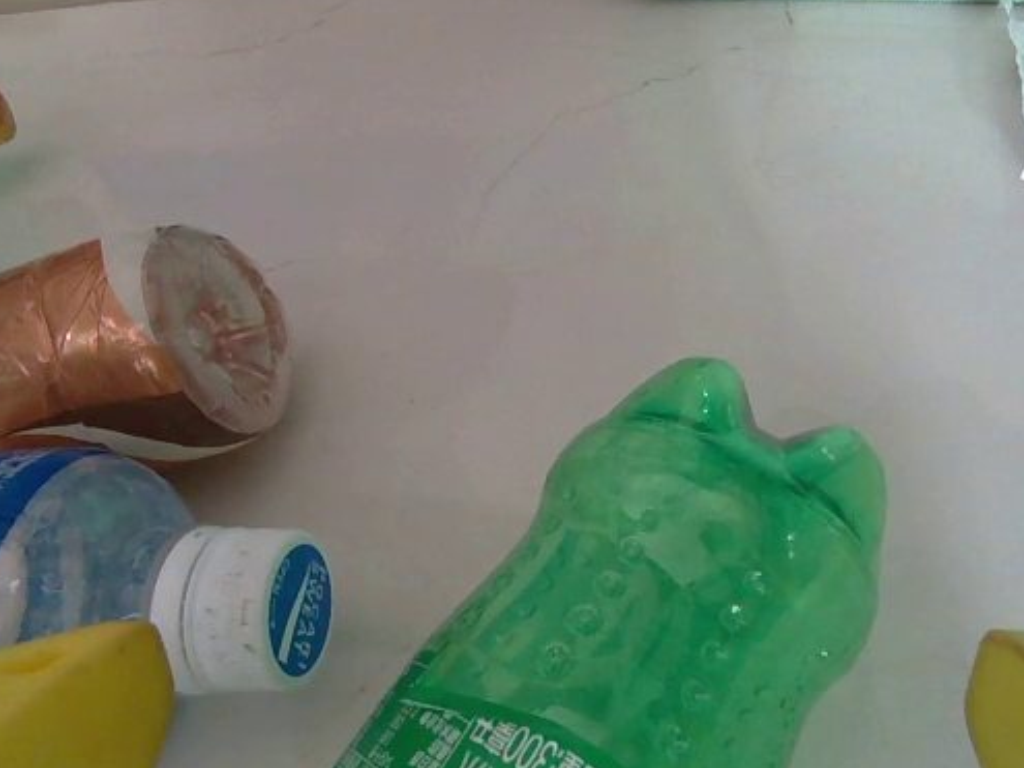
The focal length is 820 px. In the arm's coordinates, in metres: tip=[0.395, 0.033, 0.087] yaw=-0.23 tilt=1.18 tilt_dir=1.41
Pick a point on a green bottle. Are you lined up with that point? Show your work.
Green bottle: pixel (671, 595)
Going straight down, the gripper lands at: (587, 710)
Error right in the picture ≈ 0.013 m
Error up in the picture ≈ 0.016 m
Picture right, in the arm's axes = (cos(yaw), sin(yaw)) = (cos(-0.23), sin(-0.23)) = (0.974, -0.228)
Picture up, in the arm's axes = (-sin(yaw), cos(yaw)) = (0.228, 0.974)
Move = error right · picture right + error up · picture up = 0.013 · (0.974, -0.228) + 0.016 · (0.228, 0.974) = (0.016, 0.013) m
Target = tip + move = (0.395, 0.033) + (0.016, 0.013) = (0.411, 0.046) m
Distance to move = √(0.016² + 0.013²) = 0.021 m
Lined up (within 0.02 m)? 0.021 ≥ 0.02, so no
